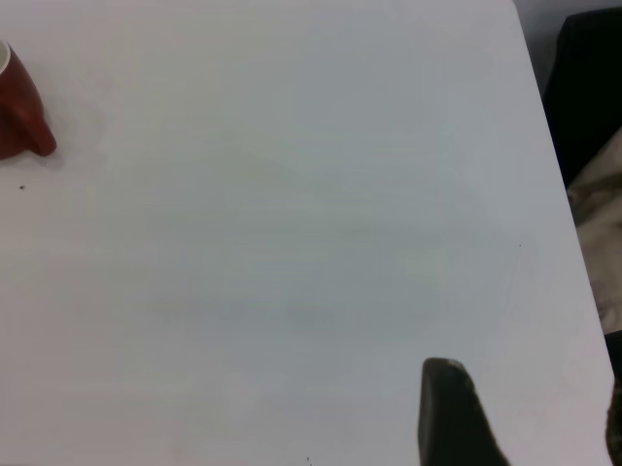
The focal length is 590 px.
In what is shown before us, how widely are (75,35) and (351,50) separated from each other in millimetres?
297

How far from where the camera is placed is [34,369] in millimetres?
457

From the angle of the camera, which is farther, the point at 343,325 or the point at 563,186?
the point at 563,186

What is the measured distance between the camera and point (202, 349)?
472 millimetres

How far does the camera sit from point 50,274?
49.7 centimetres

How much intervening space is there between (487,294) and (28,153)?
1.430 ft

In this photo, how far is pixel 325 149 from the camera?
0.582m

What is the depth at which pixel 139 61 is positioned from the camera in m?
0.625

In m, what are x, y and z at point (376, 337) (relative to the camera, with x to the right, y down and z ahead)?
(0.058, 0.082, 0.486)

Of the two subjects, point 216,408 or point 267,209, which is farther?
point 267,209

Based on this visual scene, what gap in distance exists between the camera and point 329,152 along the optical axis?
1.905ft

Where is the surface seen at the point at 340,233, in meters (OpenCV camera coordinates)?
(0.032, -0.004, 0.535)

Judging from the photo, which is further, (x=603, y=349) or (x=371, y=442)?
(x=603, y=349)

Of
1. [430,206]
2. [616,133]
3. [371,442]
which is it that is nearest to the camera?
[371,442]

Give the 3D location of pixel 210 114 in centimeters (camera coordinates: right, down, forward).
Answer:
(-9.6, -12.5, 59.6)

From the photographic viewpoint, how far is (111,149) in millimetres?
566

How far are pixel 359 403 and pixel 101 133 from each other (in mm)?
350

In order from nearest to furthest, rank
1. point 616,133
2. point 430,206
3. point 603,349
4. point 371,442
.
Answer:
point 371,442, point 603,349, point 430,206, point 616,133

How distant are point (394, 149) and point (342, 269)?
14.6 cm

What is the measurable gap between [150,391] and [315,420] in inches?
5.02

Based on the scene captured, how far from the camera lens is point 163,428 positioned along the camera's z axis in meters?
0.440

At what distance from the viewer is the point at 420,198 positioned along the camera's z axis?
0.560 meters

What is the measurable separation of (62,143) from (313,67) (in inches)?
10.49
